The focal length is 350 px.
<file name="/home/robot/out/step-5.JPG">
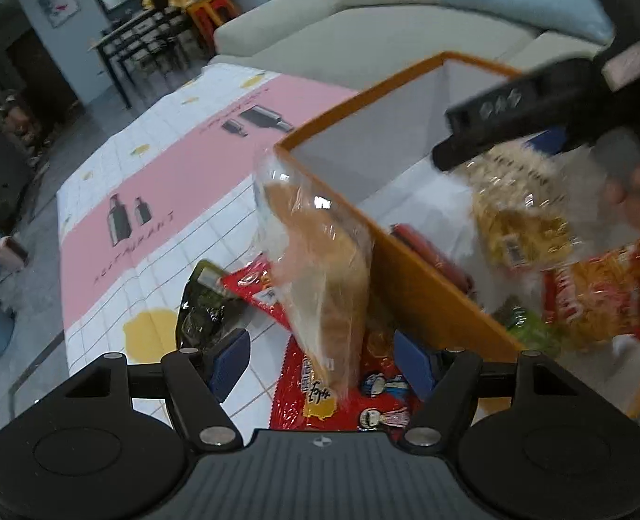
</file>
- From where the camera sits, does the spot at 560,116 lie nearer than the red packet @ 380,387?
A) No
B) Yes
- B
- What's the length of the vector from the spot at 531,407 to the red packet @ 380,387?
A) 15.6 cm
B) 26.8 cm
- A
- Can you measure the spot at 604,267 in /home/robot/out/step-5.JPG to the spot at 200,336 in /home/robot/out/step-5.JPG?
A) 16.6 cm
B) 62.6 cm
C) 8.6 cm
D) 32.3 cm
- D
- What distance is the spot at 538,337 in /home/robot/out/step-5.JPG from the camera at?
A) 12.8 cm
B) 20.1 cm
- B
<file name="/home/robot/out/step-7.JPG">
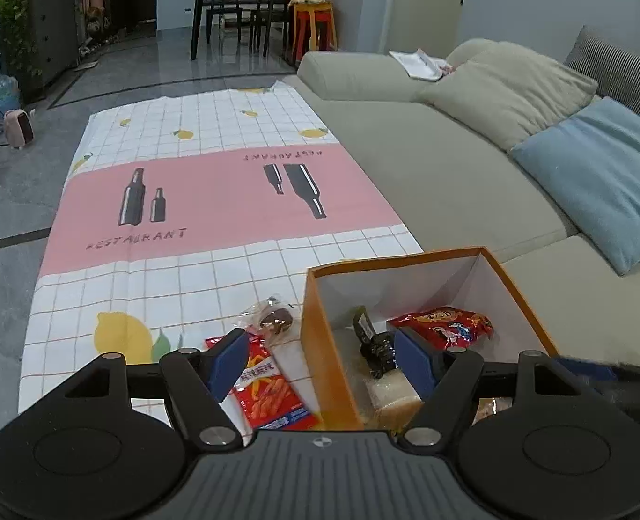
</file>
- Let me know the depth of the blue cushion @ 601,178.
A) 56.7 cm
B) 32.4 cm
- A
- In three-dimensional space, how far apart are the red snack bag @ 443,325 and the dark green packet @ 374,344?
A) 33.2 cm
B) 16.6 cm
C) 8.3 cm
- C
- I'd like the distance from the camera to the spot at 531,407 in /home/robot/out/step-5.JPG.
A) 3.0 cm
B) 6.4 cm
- B
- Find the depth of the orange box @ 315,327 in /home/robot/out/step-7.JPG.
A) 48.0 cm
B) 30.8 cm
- B
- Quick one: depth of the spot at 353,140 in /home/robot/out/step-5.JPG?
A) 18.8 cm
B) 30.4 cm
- B
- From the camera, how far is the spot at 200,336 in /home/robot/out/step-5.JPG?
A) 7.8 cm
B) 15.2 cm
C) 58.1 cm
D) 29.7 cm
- D
